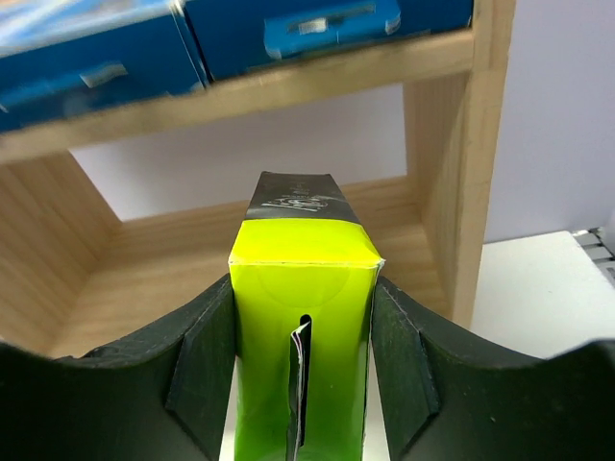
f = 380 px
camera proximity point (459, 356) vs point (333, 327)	Point (459, 356)
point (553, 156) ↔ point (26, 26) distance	22.2 inches
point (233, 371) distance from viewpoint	5.5 inches
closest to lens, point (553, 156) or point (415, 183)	Point (415, 183)
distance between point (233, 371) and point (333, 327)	1.7 inches
